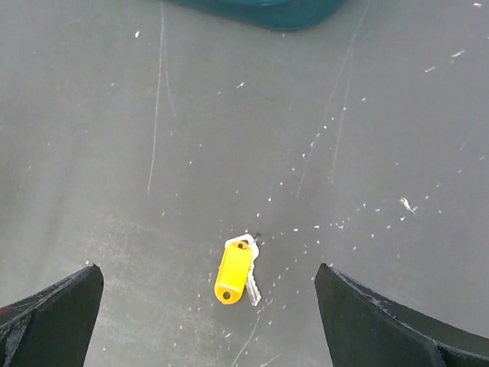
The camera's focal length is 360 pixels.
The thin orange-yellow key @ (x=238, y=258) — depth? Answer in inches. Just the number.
10.9

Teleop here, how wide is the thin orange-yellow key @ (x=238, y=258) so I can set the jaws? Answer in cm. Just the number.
2.2

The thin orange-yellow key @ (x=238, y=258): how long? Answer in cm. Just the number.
4.9

